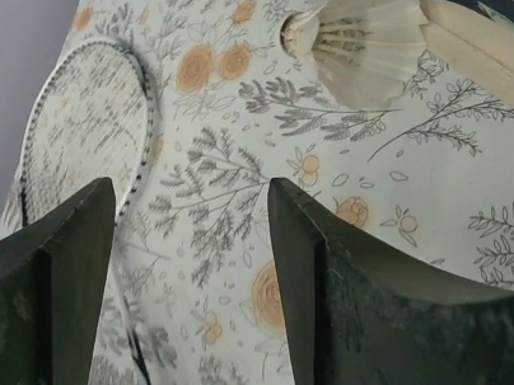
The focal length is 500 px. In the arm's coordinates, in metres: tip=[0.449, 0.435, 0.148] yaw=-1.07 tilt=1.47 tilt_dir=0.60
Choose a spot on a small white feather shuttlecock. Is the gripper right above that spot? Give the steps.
Small white feather shuttlecock: at (356, 43)
Where the gripper would land: (392, 273)
Error right in the picture ~ 0.013 m (measured parallel to the ground, though from here the point appears left of the landing spot)
Error up in the picture ~ 0.120 m
Picture right, in the arm's axes = (cos(yaw), sin(yaw)) = (cos(-1.07), sin(-1.07)) = (0.480, -0.877)
Picture up, in the arm's axes = (-sin(yaw), cos(yaw)) = (0.877, 0.480)
Move = error right * picture right + error up * picture up = 0.013 * (0.480, -0.877) + 0.120 * (0.877, 0.480) = (0.111, 0.046) m
Goal = tip + move = (0.449, 0.435) + (0.111, 0.046) = (0.560, 0.481) m
Length of the move = sqrt(0.111**2 + 0.046**2) = 0.120 m
Lined up (within 0.02 m)? 0.120 >= 0.02, so no
